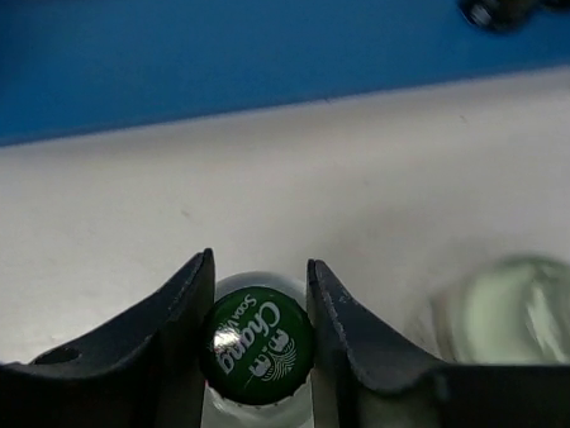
how far away is the point at (394, 114) from the shelf at (196, 42)
A rough figure will do.
15cm
How far away from the viewer does the shelf at (196, 42) sit? A rough figure will do.
36cm
Guess how far the point at (84, 309) is from the lens. A rough figure will do.
30cm
The point at (314, 20) is how far from the camera? A rough figure will do.
37cm
Report the depth value at the point at (53, 265). A rough figure will do.
31cm
How far into the scene is the point at (394, 114), counting from the camera? A rough figure will do.
36cm
Tell me the distance from the viewpoint to the point at (413, 155). A rough figure will do.
35cm
